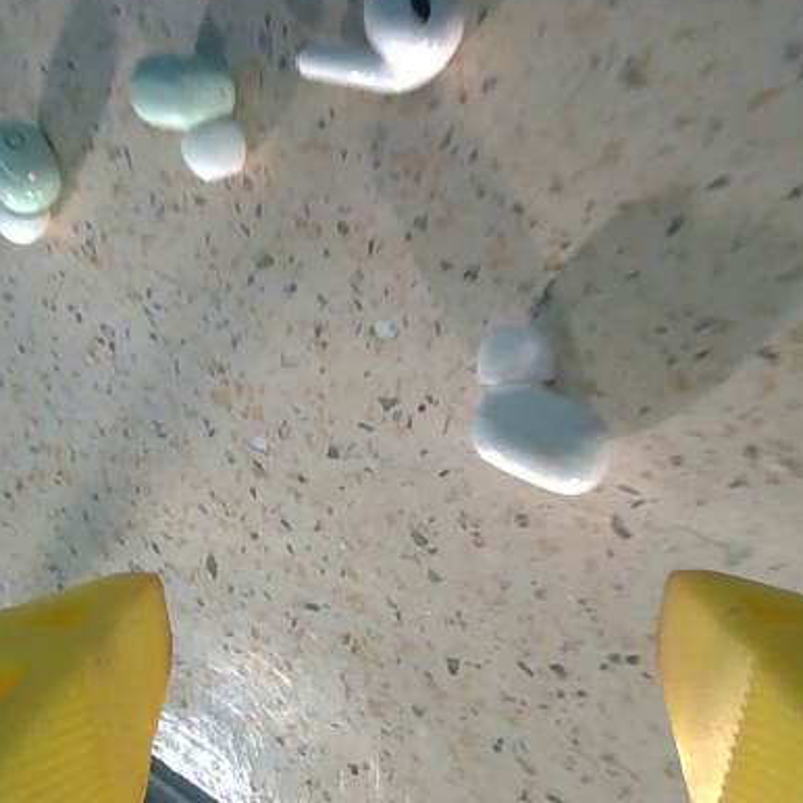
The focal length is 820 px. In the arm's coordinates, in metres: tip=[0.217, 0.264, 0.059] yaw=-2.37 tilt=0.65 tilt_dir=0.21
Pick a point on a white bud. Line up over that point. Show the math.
White bud: at (539, 429)
Spot straight below the gripper: (570, 489)
Gap right in the picture ≈ 0.001 m
Gap up in the picture ≈ 0.013 m
Picture right, in the arm's axes = (cos(yaw), sin(yaw)) = (cos(-2.37), sin(-2.37)) = (-0.717, -0.697)
Picture up, in the arm's axes = (-sin(yaw), cos(yaw)) = (0.697, -0.717)
Move = gap right × picture right + gap up × picture up = 0.001 × (-0.717, -0.697) + 0.013 × (0.697, -0.717) = (0.008, -0.010) m
New position = tip + move = (0.217, 0.264) + (0.008, -0.010) = (0.225, 0.254) m
Length of the move = √(0.008² + (-0.010)²) = 0.013 m
Already lined up (within 0.02 m)? 0.013 < 0.02, so yes
